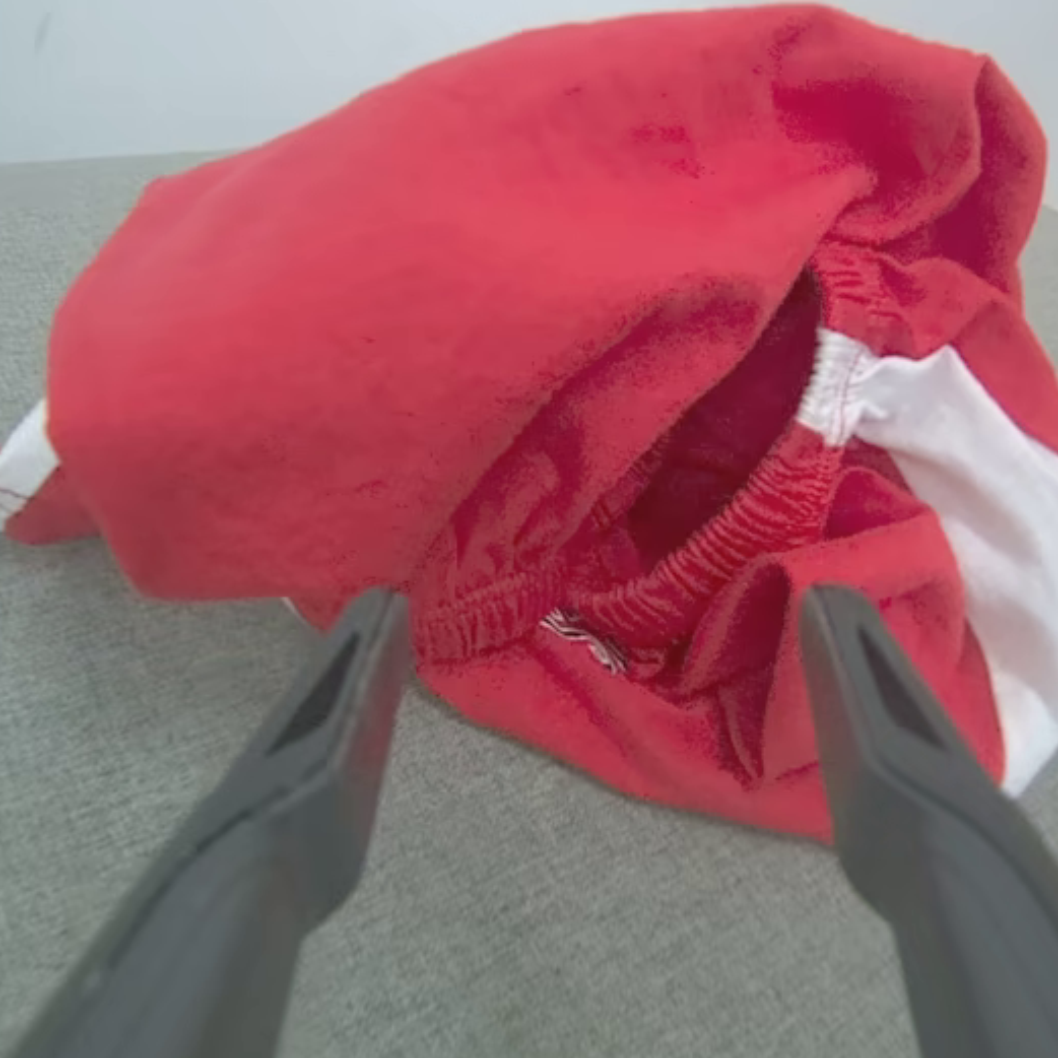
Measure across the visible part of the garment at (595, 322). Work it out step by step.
True size ≈ 13.6 cm
Opposite edges: (441, 698), (725, 8)
Size in pixels = √((725 − 441)² + (698 − 8)²) = 746 px
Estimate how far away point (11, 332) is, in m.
0.256
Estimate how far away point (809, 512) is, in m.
0.182
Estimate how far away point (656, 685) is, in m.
0.195
